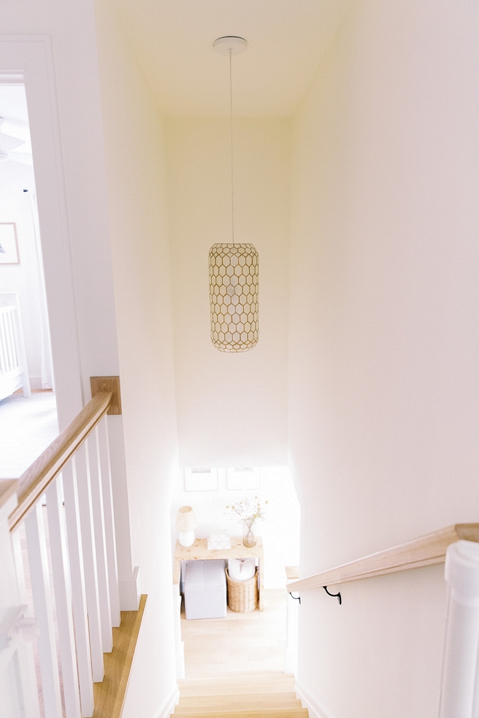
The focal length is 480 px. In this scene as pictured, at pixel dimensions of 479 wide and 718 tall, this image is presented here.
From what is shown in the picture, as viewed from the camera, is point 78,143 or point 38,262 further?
point 38,262

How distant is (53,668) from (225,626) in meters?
5.10

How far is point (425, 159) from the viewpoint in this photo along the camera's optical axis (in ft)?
3.95

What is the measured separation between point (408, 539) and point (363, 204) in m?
1.17

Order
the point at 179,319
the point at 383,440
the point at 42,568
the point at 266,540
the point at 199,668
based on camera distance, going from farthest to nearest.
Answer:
the point at 266,540 > the point at 199,668 > the point at 179,319 > the point at 383,440 > the point at 42,568

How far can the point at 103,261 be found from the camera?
178 centimetres

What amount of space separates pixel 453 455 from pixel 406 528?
418mm

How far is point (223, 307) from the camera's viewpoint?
370 centimetres

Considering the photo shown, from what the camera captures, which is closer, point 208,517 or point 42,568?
point 42,568

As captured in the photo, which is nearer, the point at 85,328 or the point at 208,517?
the point at 85,328

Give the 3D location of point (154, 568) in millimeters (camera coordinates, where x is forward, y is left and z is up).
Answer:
(2809, 500, -1231)

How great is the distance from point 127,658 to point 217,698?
76.8 inches

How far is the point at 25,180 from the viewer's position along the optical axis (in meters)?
5.61

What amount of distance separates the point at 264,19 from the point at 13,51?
3.74ft

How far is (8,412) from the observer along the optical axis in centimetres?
438

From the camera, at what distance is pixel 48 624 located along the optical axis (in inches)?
47.7

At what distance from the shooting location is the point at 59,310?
1.81m

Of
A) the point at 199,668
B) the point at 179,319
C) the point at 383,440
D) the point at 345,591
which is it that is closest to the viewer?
the point at 383,440

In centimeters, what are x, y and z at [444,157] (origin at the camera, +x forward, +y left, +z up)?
(110, -47, 46)

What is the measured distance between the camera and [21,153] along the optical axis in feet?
14.6

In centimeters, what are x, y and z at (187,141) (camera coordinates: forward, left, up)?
(370, 40, 168)

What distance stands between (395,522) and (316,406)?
1383 mm

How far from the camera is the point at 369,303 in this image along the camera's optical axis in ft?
5.71
